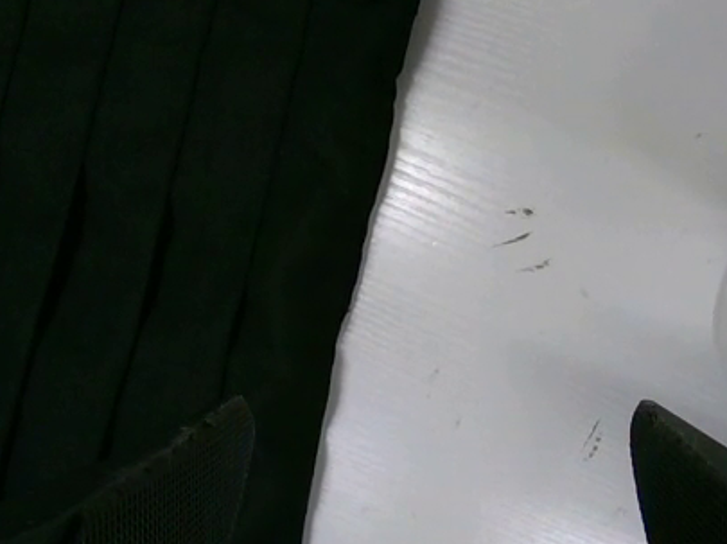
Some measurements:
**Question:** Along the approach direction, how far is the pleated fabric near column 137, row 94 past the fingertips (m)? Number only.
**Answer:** 0.183

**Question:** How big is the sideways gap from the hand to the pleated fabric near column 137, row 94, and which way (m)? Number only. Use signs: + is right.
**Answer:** -0.135

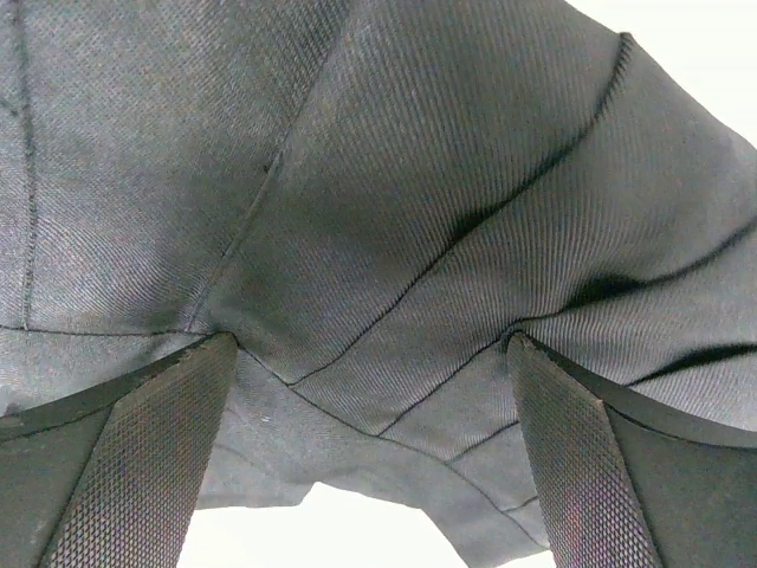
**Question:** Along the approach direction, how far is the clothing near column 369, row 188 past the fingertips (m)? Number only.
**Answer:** 0.007

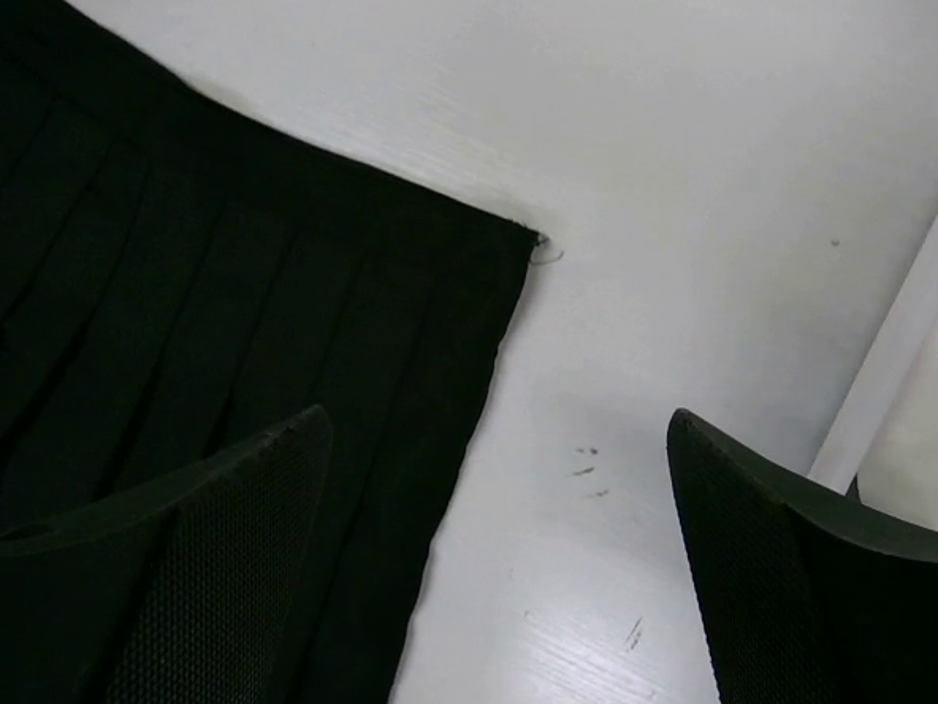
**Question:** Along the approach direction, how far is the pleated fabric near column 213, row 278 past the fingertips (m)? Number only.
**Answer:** 0.156

